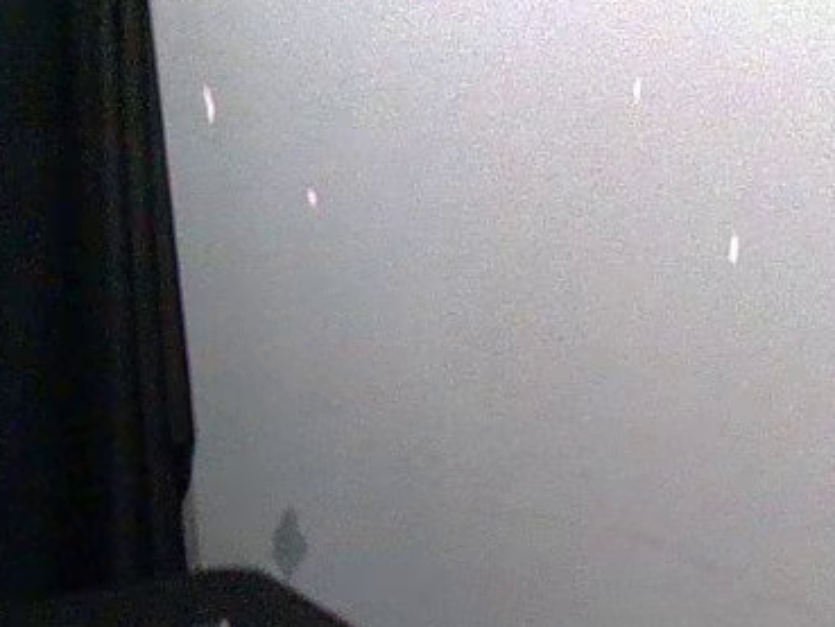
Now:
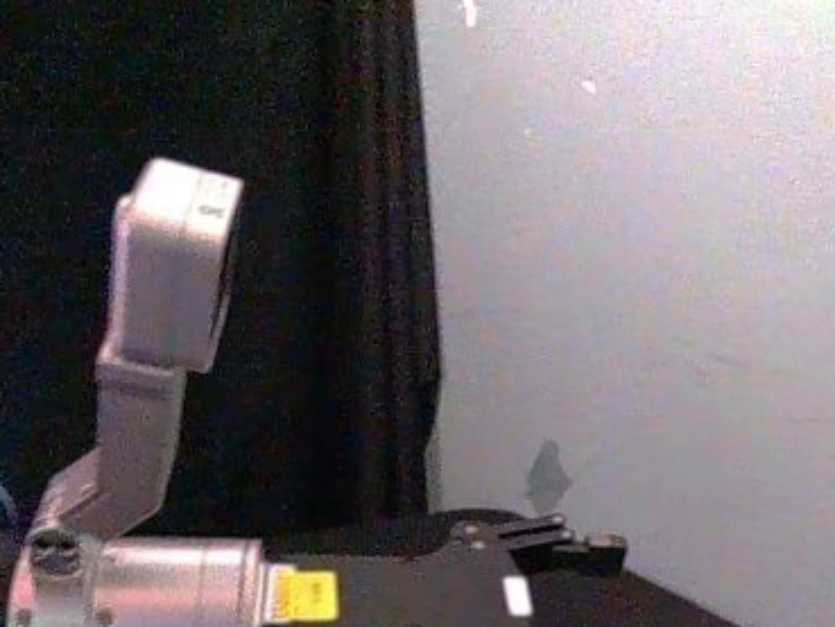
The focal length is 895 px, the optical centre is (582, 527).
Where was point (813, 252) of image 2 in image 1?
[486, 373]
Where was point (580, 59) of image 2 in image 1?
[304, 174]
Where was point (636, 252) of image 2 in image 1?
[355, 351]
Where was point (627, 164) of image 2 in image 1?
[345, 273]
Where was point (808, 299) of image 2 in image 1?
[485, 411]
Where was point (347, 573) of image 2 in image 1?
out of view
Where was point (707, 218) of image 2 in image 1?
[408, 331]
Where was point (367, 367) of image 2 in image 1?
[116, 432]
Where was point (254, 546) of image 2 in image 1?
out of view
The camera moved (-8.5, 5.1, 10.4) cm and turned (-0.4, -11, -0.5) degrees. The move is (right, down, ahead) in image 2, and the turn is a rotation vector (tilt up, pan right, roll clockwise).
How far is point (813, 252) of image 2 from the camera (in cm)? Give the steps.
Match in image 1: (486, 373)
Lens distortion: small
With the camera's turn undone = (486, 373) rotated by (0.4, 11, 0.5) degrees = (660, 367)
Disparity in x = 660 - 813 = -153 px
Pixels from centre = 660 - 582 = 78 px
Depth = (focal length × move right - pixels from centre × move ahead) / disparity = (895 × (-8.5) - 78 × 10.4) / (-153) = (-7607.5 - 811.2) / (-153) = -8418.7 / (-153) = 55.0 cm
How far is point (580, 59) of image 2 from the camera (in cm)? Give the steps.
Match in image 1: (304, 174)
Lens distortion: small
With the camera's turn undone = (304, 174) rotated by (0.4, 11, 0.5) degrees = (486, 179)
Disparity in y = 179 - 59 = 120 px
Pixels from centre = 179 - 527 = -348 px
Depth = (focal length × move down - pixels from centre × move ahead) / disparity = (895 × 5.1 - (-348) × 10.4) / 120 = (4564.5 - (-3619.2)) / 120 = 8183.7 / 120 = 68.2 cm
